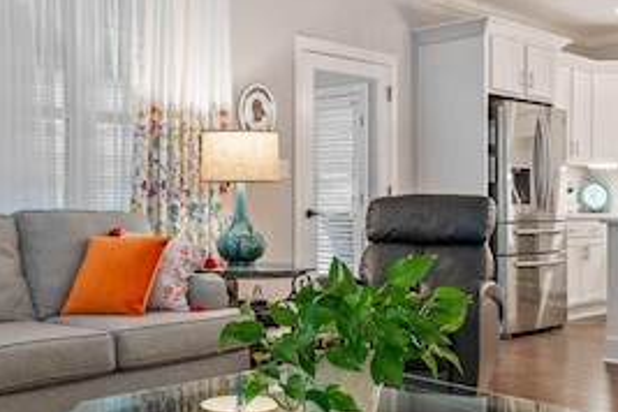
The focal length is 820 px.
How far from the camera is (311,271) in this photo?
4.64 m

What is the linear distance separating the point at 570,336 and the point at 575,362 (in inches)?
43.7

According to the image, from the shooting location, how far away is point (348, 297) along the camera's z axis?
1781mm

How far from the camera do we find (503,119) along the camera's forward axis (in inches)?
245

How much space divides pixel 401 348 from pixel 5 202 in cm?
277

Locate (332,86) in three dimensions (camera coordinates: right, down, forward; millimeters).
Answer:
(172, -900, 6252)

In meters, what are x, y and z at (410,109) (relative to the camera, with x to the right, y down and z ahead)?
(0.79, -0.75, 6.46)

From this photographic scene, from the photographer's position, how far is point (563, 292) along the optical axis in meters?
6.71

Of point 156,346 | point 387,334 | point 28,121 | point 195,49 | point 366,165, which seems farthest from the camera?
point 366,165

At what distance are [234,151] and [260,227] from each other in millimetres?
1046

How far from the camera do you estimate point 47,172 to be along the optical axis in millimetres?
4091

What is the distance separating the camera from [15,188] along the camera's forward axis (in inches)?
156

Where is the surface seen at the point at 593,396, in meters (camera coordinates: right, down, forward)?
(1.44, 0.97, 4.18)

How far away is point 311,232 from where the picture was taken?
5635mm

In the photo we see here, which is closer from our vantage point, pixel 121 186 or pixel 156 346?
pixel 156 346

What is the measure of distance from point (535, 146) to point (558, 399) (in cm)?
284

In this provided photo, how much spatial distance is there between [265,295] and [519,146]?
2398mm

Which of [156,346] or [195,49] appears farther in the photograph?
[195,49]

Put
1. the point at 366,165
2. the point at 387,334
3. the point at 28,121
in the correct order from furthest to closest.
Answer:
the point at 366,165
the point at 28,121
the point at 387,334

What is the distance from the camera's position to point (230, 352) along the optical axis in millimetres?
3683

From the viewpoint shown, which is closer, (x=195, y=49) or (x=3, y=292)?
(x=3, y=292)

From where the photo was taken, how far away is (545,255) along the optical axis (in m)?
6.54

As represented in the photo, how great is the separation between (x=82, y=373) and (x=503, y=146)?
4.06m
